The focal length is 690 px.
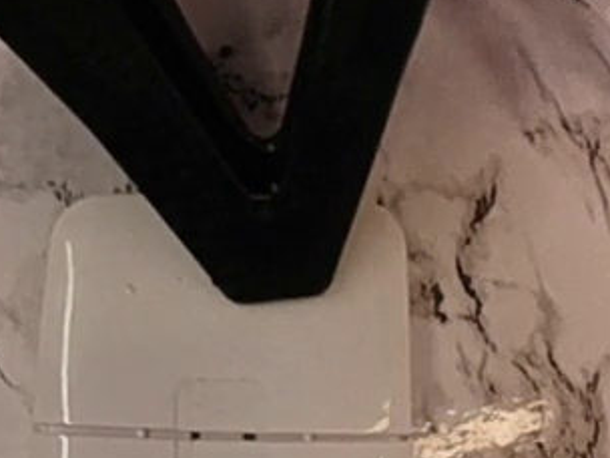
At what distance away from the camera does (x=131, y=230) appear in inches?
3.86

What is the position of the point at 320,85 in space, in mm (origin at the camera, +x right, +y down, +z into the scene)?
(2, -17, 81)

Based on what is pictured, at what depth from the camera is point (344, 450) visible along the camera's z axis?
92 millimetres

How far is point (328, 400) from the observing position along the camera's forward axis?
0.094 m

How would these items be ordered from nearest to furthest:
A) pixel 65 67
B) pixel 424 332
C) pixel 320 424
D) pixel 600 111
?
1. pixel 65 67
2. pixel 320 424
3. pixel 424 332
4. pixel 600 111

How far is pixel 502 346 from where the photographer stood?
0.387 feet

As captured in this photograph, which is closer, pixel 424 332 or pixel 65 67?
pixel 65 67

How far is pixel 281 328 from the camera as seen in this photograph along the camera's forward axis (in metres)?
0.096

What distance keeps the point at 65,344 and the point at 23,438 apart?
0.024 metres

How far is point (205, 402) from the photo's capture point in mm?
91

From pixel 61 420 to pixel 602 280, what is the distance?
0.327ft

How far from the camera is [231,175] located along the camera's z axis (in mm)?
83

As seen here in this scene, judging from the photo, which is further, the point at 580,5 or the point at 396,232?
the point at 580,5

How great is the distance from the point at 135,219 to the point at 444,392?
58mm

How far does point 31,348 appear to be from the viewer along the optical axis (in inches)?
4.19

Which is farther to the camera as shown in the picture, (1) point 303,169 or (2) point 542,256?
(2) point 542,256

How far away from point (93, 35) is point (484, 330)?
0.083 m

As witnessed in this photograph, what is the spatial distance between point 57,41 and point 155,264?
39mm

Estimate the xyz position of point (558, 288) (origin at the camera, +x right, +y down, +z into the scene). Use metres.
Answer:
(0.048, 0.010, 0.123)

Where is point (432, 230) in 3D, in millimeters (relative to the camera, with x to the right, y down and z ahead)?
(23, 0, 124)

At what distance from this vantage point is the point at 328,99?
0.269 ft

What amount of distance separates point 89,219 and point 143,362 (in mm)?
23

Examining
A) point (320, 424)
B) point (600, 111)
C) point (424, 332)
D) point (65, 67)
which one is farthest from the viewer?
point (600, 111)
